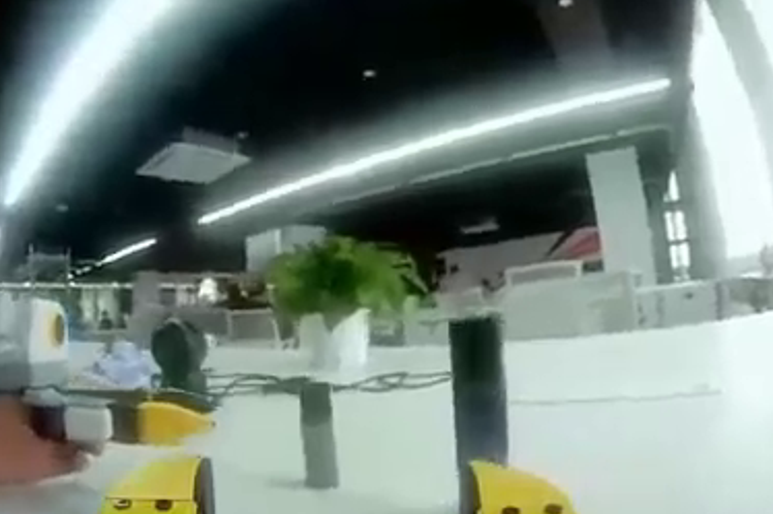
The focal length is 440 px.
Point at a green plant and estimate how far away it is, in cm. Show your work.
Position in the image: (335, 275)
Edge pixels: (332, 235), (353, 311)
Apparent span = sqrt((353 - 332)^2 + (311 - 235)^2) = 79 px
Actual span: about 17.6 cm
Distance from the camera = focal length * actual span / apparent span = 440 * 17.6 / 79 = 98.0 cm
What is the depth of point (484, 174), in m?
4.849
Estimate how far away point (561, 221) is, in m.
4.682
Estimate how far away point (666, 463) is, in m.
0.226
